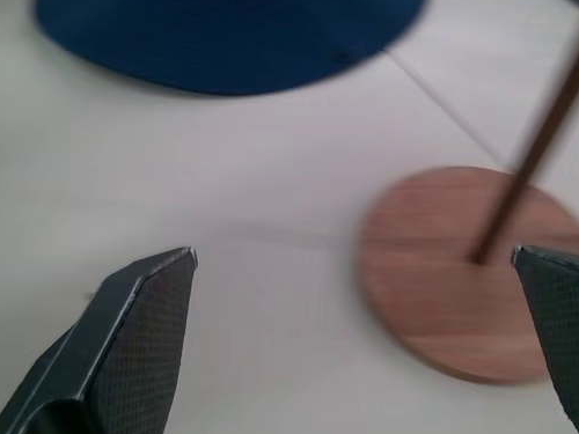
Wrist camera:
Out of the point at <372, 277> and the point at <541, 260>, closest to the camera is the point at <541, 260>.
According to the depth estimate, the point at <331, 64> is 389 mm from the camera.
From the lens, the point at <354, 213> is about 298 mm away.
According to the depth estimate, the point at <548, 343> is 89 mm from the camera.
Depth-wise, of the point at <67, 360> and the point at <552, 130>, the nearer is the point at <67, 360>.
